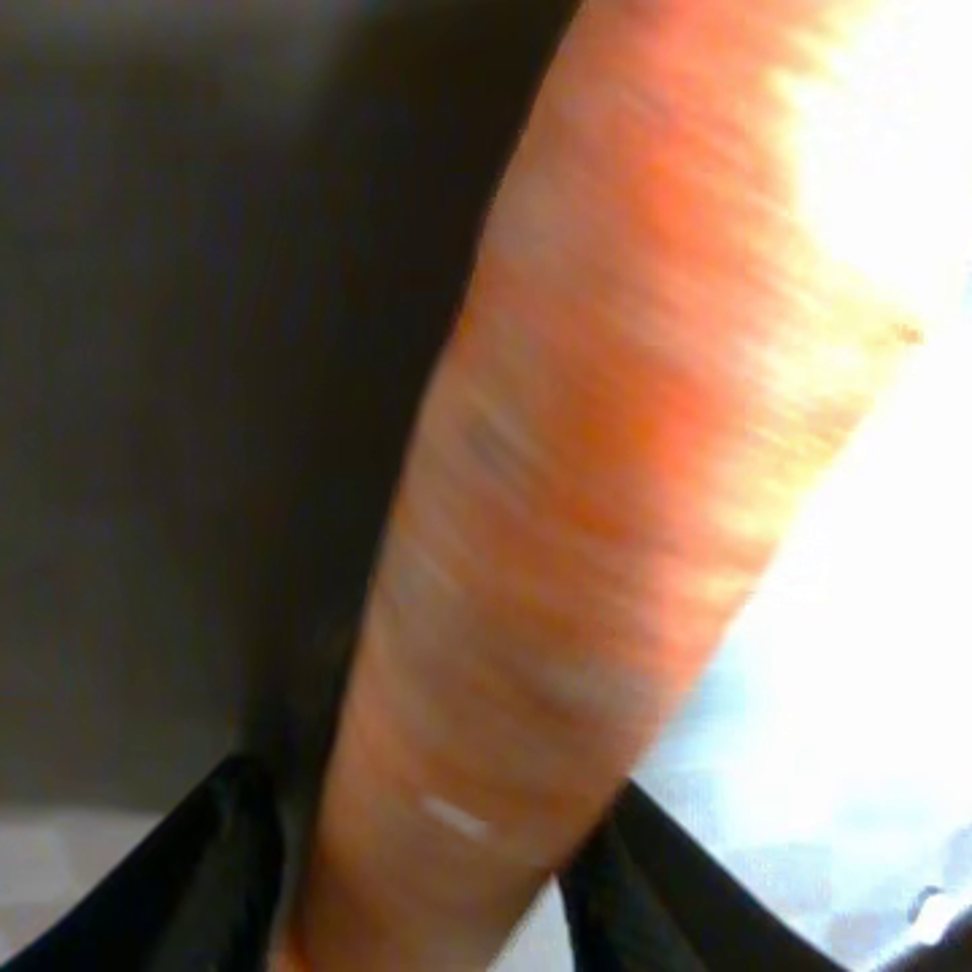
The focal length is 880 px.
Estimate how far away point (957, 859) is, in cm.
9.9
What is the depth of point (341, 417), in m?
0.081
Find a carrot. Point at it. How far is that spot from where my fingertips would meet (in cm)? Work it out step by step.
Where the fingertips would meet: at (398, 798), depth ≈ 9.5 cm
Carrot: at (773, 144), depth ≈ 5.1 cm
Forward = object depth - fingertip depth = 5.1 - 9.5 = -4.4 cm
Right of the fingertips ≈ 2.3 cm
Down from the fingertips ≈ -5.4 cm
Straight-line distance = √(forward² + right² + down²) = √((-4.4)² + 2.3² + (-5.4)²) = 7.3 cm
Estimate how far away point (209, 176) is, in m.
0.072
